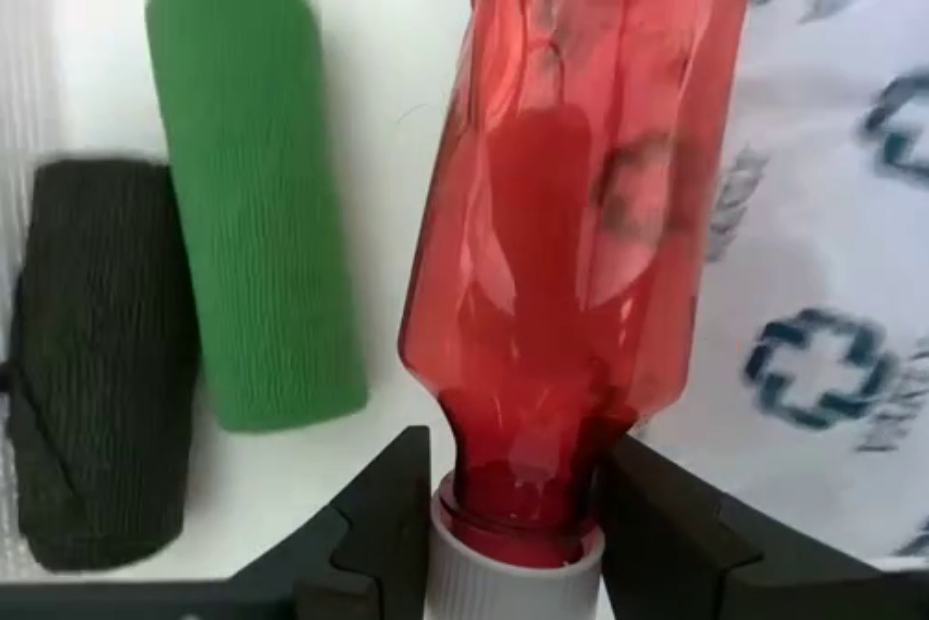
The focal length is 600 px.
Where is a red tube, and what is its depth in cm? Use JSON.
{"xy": [561, 260], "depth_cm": 7.8}
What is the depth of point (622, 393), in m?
0.082
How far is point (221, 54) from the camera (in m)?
0.136
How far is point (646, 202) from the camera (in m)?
0.078
